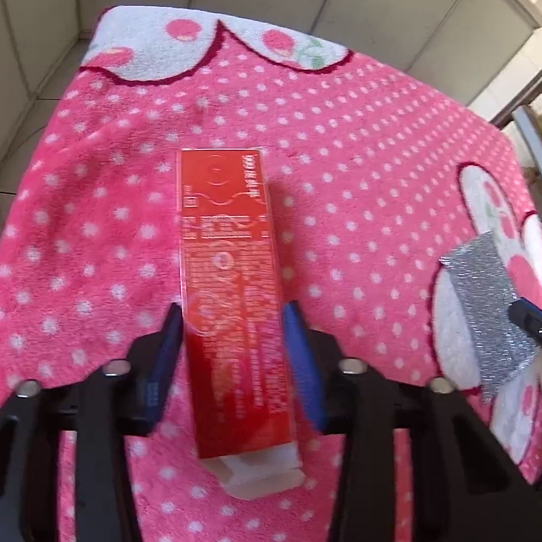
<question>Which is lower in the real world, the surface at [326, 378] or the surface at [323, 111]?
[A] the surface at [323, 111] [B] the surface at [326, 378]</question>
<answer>[A]</answer>
